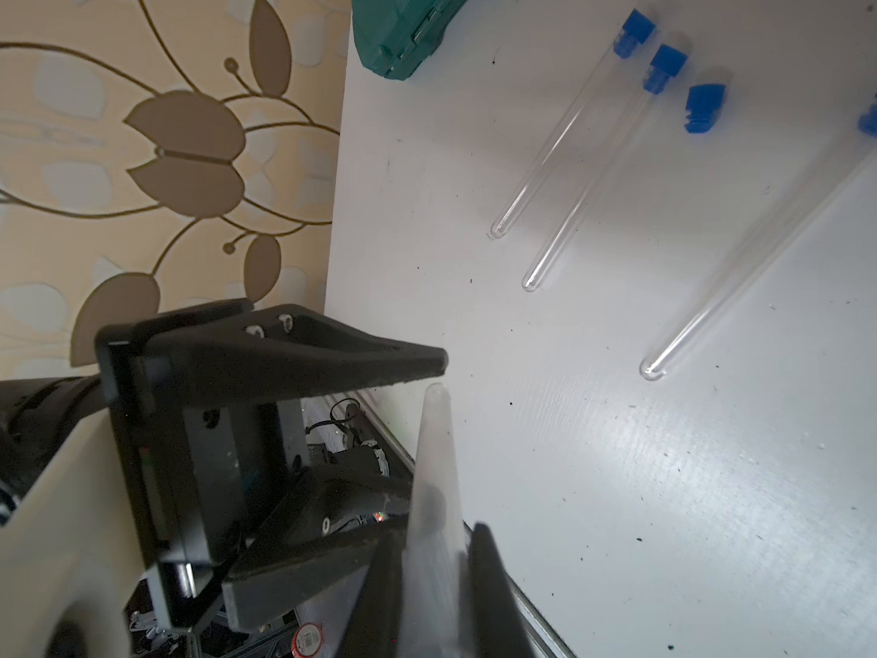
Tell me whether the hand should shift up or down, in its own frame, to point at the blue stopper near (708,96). up
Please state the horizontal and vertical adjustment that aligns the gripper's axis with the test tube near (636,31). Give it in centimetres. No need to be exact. right 12 centimetres; up 13 centimetres
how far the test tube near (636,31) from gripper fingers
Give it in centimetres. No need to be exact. roughly 28 centimetres
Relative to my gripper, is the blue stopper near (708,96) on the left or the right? right
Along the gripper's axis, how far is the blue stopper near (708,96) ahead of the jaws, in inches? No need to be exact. roughly 7 inches
